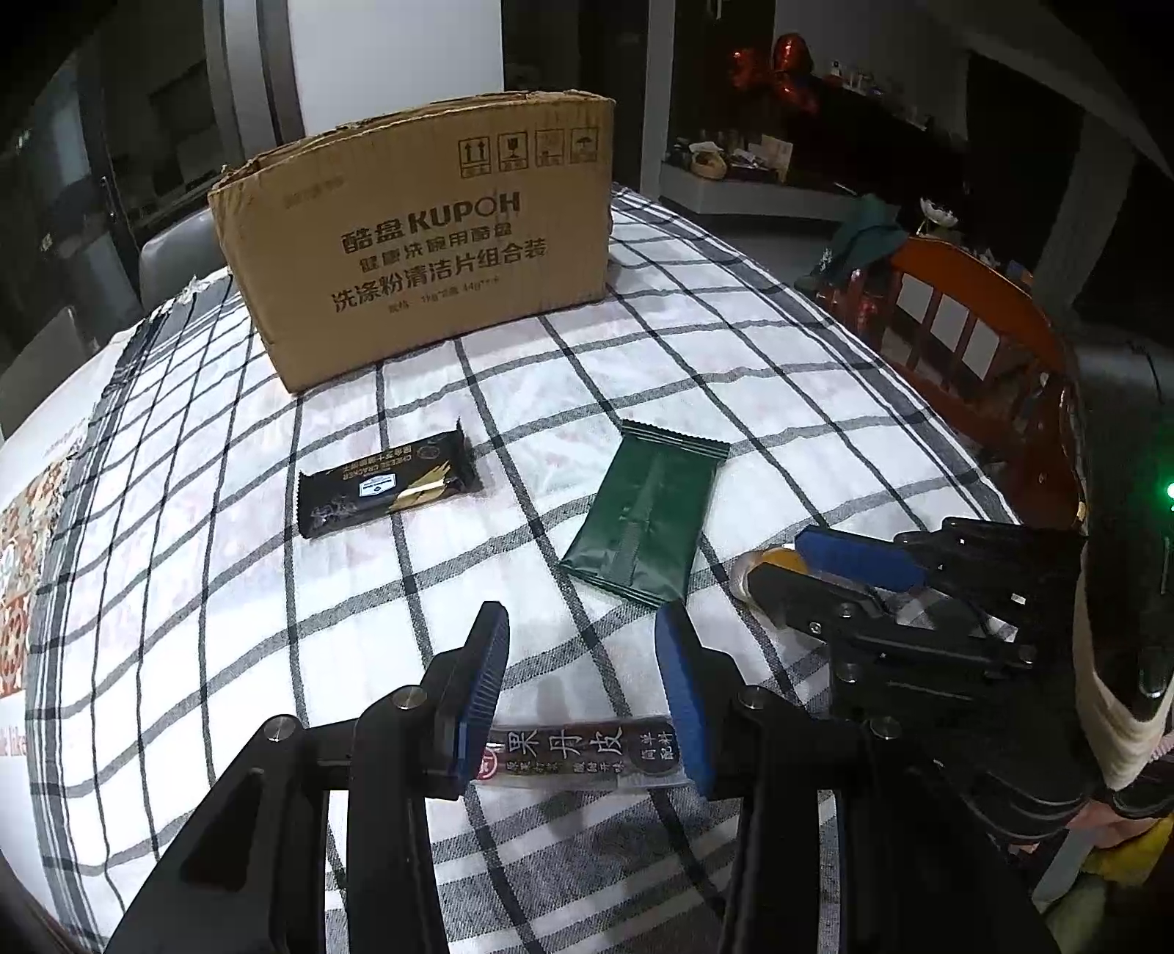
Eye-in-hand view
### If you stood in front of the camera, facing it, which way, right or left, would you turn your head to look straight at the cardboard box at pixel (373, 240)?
right

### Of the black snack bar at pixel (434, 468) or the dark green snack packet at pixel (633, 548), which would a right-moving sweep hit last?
the dark green snack packet

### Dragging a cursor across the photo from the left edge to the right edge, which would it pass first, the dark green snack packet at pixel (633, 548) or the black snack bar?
the black snack bar

